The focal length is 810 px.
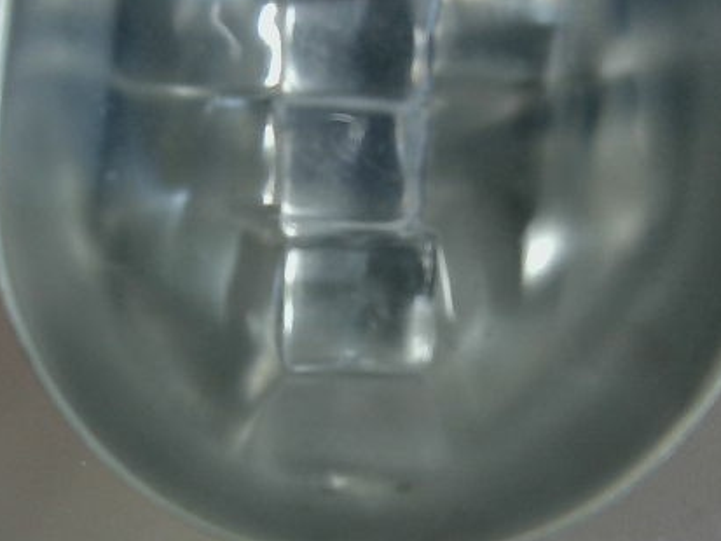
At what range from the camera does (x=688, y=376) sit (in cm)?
23.7

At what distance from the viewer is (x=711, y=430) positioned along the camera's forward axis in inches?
14.22

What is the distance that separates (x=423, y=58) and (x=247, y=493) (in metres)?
0.084

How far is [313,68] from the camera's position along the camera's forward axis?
0.118m

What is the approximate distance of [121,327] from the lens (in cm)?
19.4

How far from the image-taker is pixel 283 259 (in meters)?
0.120

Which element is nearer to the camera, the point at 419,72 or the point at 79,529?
the point at 419,72

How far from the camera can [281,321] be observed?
12.6 cm

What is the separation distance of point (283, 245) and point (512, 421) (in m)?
0.085

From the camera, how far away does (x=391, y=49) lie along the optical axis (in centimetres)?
12.0

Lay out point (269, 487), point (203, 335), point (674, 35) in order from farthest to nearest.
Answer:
point (674, 35), point (203, 335), point (269, 487)

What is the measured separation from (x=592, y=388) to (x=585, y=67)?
85 mm

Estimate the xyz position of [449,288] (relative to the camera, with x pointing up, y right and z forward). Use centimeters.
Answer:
(-0.3, 1.6, 14.8)

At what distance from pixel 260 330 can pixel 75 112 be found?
7.5cm

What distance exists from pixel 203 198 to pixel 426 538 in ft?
0.268

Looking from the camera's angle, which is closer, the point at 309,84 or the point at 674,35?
the point at 309,84

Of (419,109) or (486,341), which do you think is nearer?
(419,109)

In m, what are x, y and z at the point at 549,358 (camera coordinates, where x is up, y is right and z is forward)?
(-0.022, 0.047, 0.207)

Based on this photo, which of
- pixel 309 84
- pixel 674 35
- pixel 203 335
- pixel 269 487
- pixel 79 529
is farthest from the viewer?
pixel 79 529

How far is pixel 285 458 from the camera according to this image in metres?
0.142

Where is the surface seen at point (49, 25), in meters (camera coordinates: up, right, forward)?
(0.056, -0.071, 0.182)

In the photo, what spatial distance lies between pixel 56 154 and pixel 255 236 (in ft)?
0.248

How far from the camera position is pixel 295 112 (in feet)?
0.380
